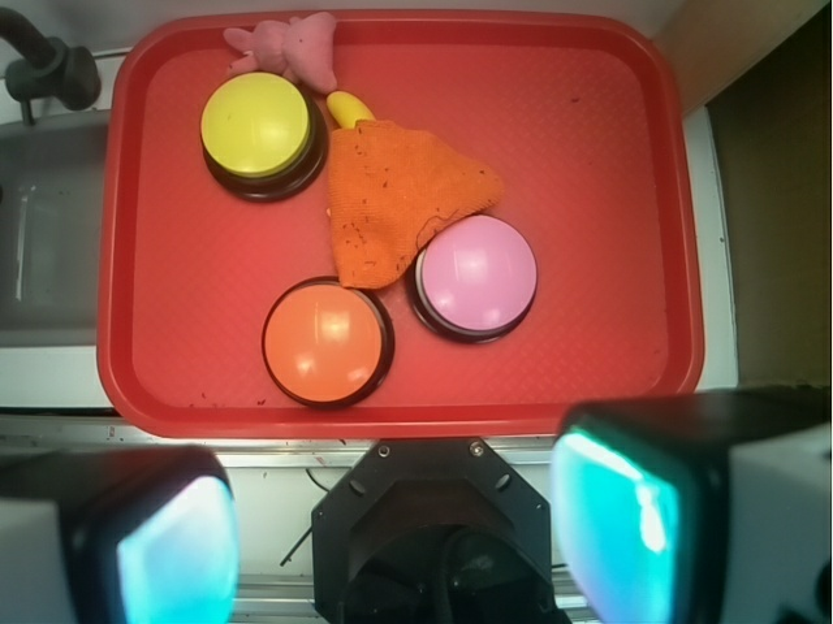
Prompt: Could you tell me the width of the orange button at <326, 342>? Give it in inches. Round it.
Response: Approx. 3 in

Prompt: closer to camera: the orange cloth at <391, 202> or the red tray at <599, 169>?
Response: The orange cloth

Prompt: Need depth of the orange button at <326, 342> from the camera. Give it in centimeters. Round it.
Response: Approx. 27 cm

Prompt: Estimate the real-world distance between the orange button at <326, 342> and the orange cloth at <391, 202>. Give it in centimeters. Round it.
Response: Approx. 10 cm

